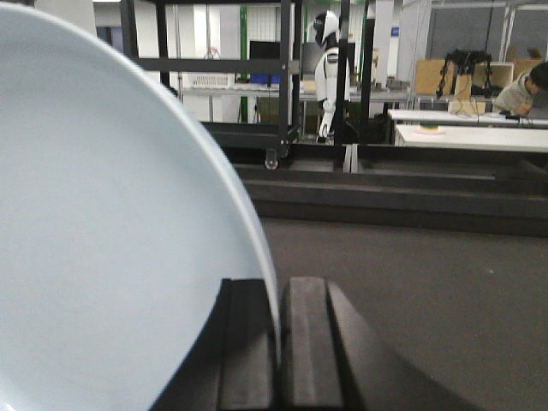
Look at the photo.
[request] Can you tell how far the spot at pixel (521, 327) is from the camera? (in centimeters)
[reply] I'd say 60 centimeters.
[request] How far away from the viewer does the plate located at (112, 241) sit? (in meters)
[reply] The camera is 0.14 meters from the plate located at (112, 241).
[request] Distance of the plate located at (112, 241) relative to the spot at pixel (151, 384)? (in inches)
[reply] Close to 2 inches.
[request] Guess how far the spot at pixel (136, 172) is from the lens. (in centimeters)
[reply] It's about 14 centimeters away.
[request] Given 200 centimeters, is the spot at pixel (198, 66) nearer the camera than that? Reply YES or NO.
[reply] YES
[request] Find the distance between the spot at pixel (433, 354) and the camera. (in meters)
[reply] It's about 0.55 meters away.
